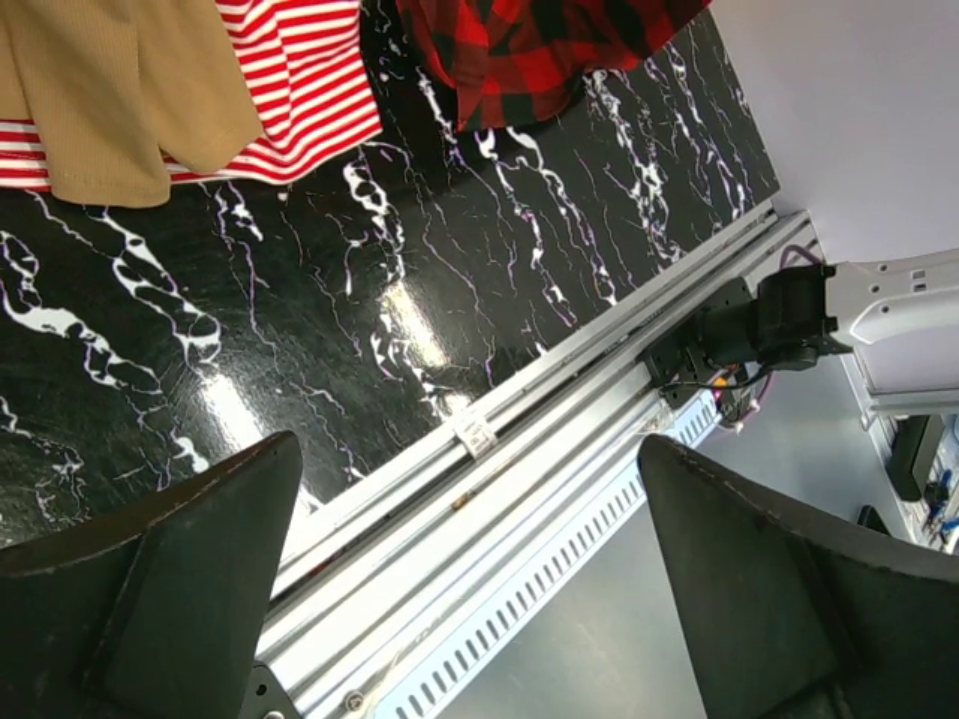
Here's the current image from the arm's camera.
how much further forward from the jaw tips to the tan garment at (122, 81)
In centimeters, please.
19.6cm.
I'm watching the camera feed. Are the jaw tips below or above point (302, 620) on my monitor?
Above.
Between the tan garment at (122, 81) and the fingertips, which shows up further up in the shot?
The tan garment at (122, 81).
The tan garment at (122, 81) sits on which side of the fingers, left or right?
Left.
